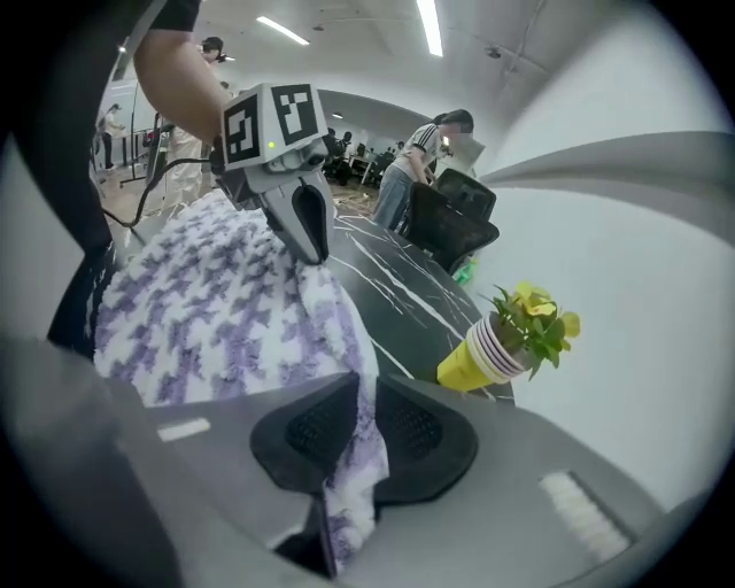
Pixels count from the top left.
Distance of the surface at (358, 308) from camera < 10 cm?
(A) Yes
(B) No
B
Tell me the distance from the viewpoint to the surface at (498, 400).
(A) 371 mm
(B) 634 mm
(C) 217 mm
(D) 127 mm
C
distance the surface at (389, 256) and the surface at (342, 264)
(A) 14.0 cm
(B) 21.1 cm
A
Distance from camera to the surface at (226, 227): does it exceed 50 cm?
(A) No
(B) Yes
A
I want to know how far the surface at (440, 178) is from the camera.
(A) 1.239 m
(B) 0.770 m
B
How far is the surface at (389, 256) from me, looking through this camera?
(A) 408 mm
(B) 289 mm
A
